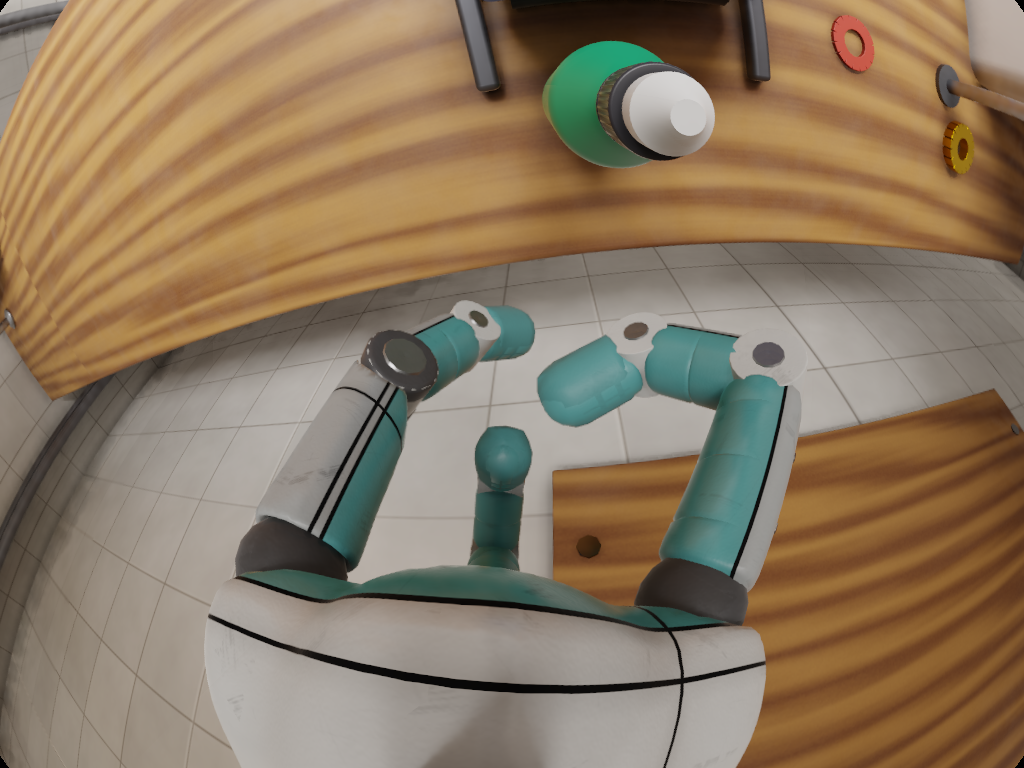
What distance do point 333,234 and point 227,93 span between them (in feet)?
0.635

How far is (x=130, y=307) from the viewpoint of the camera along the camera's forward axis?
37.6 cm

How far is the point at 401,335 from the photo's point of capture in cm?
8.6

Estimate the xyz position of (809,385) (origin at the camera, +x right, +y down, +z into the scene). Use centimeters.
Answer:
(49.5, 0.2, 50.1)

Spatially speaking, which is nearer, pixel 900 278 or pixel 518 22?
pixel 518 22

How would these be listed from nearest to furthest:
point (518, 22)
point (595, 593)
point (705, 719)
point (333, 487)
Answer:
1. point (705, 719)
2. point (333, 487)
3. point (518, 22)
4. point (595, 593)

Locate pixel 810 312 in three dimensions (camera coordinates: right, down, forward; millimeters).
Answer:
(636, -152, 629)

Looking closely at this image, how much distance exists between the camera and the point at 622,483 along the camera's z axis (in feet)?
1.437

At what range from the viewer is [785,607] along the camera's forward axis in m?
0.274

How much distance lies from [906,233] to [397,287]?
3.713 feet

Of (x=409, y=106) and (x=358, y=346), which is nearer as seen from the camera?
(x=409, y=106)

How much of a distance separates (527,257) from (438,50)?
202 millimetres

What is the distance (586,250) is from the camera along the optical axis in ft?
1.078

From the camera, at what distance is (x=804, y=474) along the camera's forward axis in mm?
376

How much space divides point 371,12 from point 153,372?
1.762m

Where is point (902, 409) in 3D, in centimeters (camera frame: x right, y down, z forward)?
(66.8, 4.4, 40.6)

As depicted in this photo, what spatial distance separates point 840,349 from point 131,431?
1989 mm

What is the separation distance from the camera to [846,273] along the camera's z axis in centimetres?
71.1

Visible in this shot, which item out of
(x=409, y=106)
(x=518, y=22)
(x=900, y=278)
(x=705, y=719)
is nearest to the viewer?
(x=705, y=719)

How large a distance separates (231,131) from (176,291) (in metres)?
0.249

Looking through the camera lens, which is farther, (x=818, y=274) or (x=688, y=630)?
(x=818, y=274)

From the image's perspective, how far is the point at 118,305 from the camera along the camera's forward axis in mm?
372

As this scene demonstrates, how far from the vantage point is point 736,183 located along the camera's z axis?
266mm
